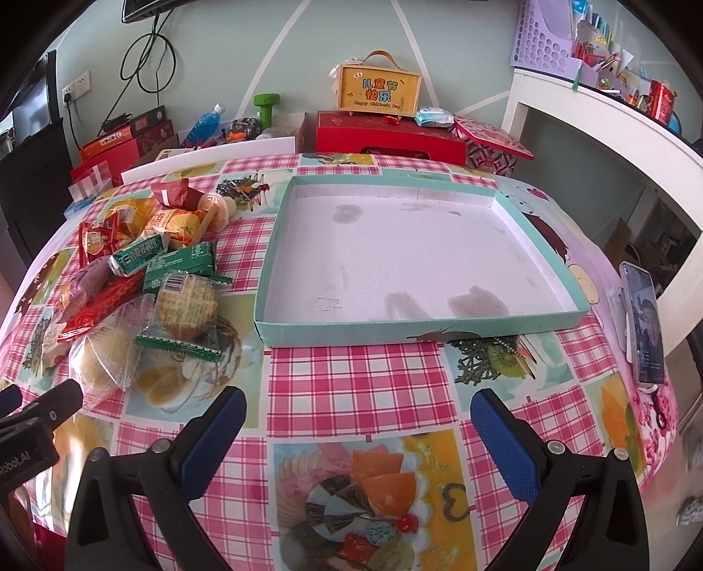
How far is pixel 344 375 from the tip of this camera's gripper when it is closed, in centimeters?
5.1

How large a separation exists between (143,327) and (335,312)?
15.5 cm

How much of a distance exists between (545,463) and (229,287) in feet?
0.808

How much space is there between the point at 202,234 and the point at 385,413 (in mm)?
253

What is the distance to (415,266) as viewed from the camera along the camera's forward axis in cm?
24.8

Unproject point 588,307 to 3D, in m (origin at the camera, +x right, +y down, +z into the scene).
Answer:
(0.230, -0.003, 0.194)

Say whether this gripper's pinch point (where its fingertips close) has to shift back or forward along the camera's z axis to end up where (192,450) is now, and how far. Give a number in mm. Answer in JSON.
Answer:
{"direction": "back", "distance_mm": 68}

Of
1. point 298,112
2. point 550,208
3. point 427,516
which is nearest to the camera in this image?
point 427,516

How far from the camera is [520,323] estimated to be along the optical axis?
19.2 cm

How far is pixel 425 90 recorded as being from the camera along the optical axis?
0.567 metres

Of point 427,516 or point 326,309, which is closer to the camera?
point 427,516

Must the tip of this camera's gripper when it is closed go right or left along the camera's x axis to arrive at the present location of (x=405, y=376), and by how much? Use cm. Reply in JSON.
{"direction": "right", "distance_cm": 3.3}

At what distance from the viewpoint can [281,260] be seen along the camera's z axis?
0.246 meters

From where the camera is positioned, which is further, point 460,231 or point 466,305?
point 460,231

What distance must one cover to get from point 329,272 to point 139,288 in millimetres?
190

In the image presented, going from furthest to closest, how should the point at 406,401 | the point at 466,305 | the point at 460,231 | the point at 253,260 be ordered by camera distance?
the point at 460,231 > the point at 253,260 > the point at 466,305 > the point at 406,401

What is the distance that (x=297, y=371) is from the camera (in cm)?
17.9

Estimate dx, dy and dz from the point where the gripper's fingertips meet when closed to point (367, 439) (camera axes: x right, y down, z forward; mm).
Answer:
(6, 43, 23)

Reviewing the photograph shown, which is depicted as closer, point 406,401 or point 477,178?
point 406,401

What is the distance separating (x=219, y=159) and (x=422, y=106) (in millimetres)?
530

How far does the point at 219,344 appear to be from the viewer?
18.6 centimetres

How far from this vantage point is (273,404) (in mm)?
161

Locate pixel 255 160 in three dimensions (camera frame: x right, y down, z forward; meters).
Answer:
(-0.167, -0.250, 0.378)

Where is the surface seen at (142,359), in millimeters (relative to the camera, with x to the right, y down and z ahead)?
(-175, 41, 167)

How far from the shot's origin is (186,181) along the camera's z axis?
228 millimetres

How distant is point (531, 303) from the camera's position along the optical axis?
0.226 metres

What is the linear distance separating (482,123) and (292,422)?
818mm
